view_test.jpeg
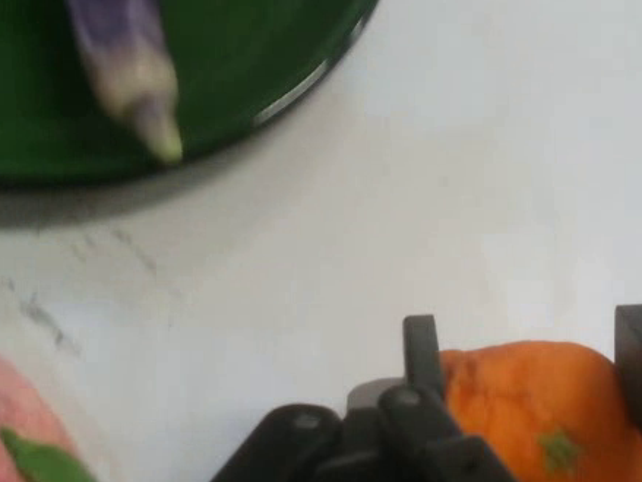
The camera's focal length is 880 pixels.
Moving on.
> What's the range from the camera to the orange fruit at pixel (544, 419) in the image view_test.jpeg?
~0.16 m
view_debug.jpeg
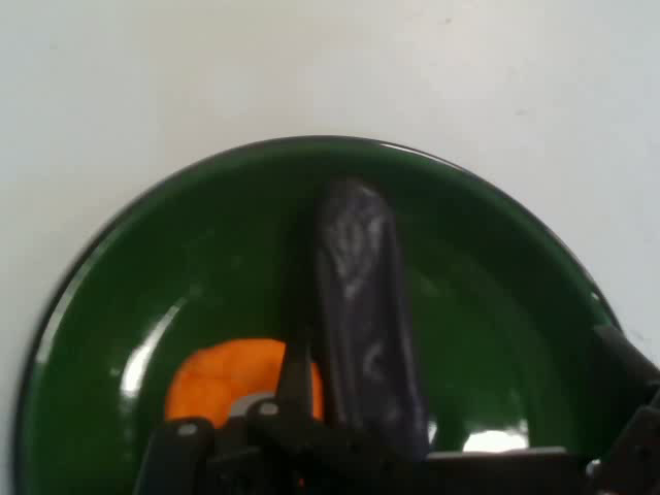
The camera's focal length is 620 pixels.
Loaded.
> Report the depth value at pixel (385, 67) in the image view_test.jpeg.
~0.29 m
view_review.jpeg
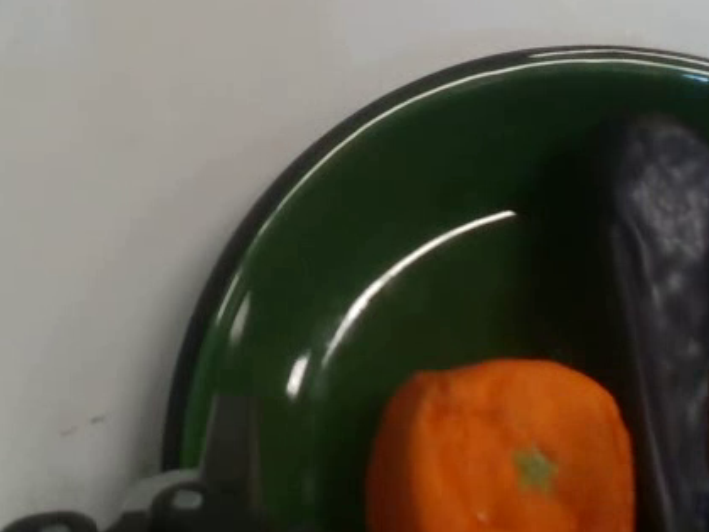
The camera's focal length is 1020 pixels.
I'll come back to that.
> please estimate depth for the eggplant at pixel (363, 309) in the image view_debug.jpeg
~0.21 m
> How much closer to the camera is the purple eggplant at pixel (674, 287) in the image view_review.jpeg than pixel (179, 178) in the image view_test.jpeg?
0.04 m
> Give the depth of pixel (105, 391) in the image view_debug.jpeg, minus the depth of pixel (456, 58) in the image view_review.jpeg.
-0.06 m
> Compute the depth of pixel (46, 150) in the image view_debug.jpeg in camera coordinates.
~0.25 m
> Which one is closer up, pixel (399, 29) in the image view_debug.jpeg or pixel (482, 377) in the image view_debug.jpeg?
Pixel (482, 377) in the image view_debug.jpeg
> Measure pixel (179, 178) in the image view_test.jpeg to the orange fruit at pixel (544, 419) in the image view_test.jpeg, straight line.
~0.15 m
